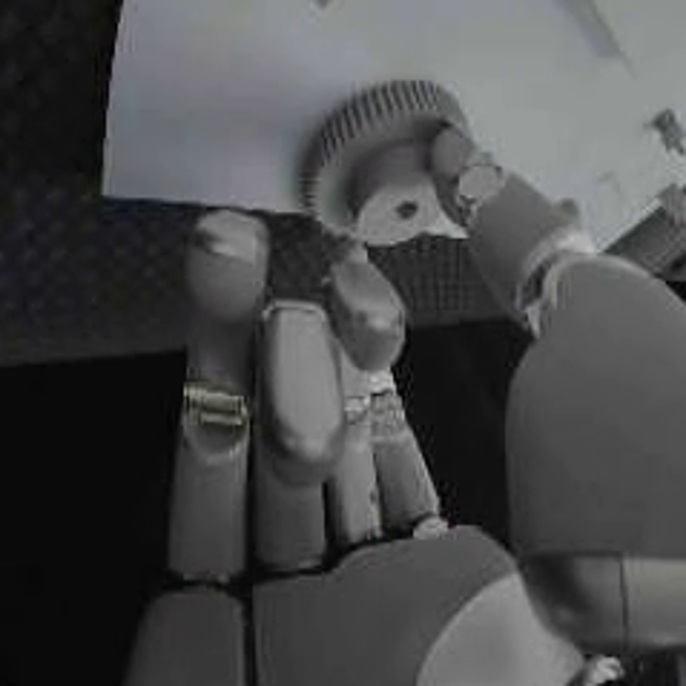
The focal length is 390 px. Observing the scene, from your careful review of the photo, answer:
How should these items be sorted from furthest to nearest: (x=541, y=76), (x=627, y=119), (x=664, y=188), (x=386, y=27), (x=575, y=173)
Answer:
(x=664, y=188)
(x=575, y=173)
(x=627, y=119)
(x=541, y=76)
(x=386, y=27)

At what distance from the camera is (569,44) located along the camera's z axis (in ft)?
0.323

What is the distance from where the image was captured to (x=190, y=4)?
71 millimetres

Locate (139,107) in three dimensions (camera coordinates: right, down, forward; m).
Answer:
(-0.056, -0.047, 0.089)

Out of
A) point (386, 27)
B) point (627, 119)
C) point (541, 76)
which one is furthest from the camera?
point (627, 119)

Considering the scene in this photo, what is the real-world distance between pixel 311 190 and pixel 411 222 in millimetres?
35

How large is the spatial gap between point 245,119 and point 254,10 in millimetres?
29

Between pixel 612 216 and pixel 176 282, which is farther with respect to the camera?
pixel 612 216

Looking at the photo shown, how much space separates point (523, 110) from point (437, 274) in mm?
121

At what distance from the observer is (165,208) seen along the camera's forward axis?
4.99 inches

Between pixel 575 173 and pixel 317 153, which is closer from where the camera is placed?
pixel 317 153

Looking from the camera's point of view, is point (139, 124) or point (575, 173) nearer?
point (139, 124)

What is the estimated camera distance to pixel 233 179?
0.121 metres

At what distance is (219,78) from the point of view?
3.53 inches

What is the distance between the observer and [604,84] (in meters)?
0.118

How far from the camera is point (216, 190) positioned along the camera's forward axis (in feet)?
0.403

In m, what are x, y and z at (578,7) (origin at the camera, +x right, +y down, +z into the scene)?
(0.068, -0.084, 0.086)

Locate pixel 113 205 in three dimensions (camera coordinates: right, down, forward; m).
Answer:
(-0.078, -0.034, 0.117)

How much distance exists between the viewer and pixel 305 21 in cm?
8.2

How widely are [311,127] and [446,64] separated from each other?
0.044 m

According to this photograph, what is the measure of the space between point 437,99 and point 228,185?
70 mm

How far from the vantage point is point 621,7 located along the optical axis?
74 mm

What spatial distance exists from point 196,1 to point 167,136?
35 millimetres
